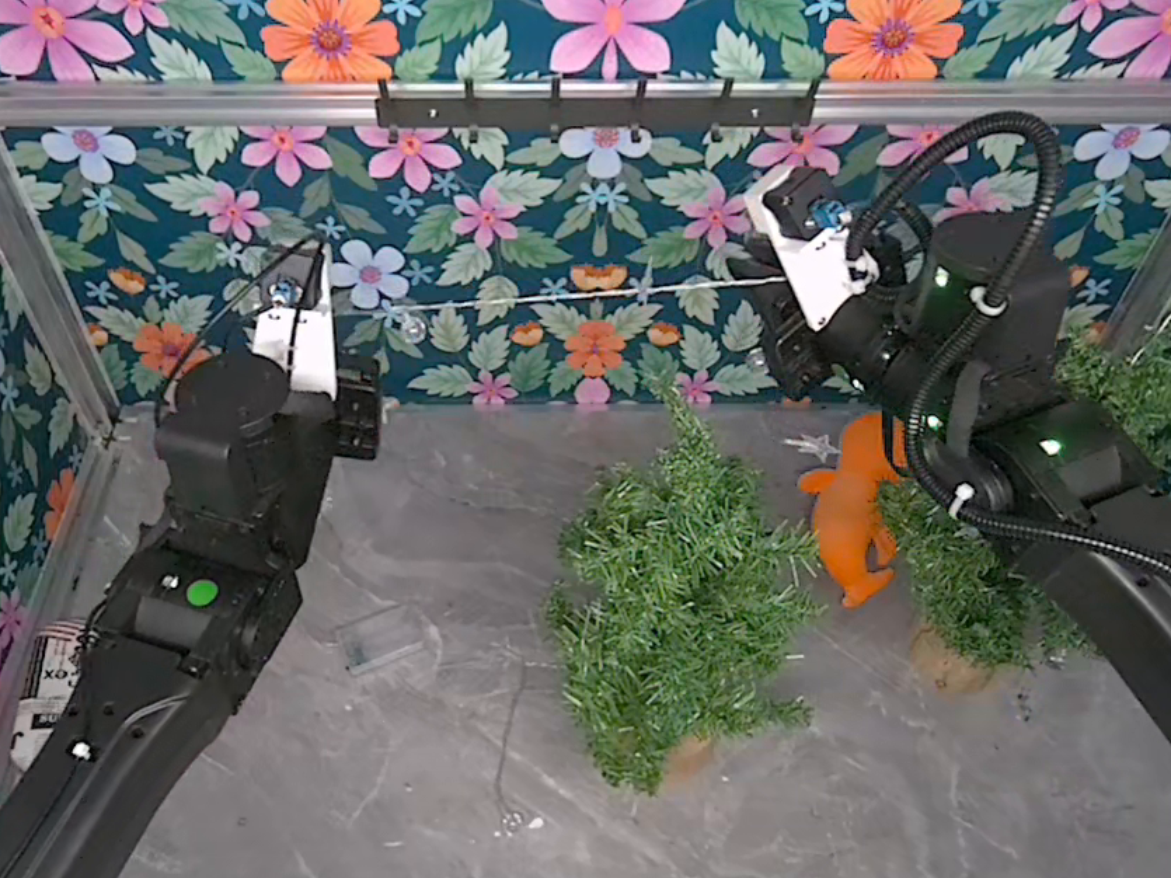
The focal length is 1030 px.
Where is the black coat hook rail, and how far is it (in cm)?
(389, 117), 93.6 cm
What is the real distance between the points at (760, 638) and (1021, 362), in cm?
29.5
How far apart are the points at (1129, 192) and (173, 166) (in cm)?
96.2
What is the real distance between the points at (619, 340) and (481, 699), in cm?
45.2
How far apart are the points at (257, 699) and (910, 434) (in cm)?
68.5
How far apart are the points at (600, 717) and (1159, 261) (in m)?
0.790
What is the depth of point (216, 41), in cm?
91.5
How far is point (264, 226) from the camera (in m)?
1.069
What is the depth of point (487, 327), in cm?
117.5
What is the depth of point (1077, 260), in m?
1.107
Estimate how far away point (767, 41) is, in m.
0.922
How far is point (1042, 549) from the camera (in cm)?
51.2
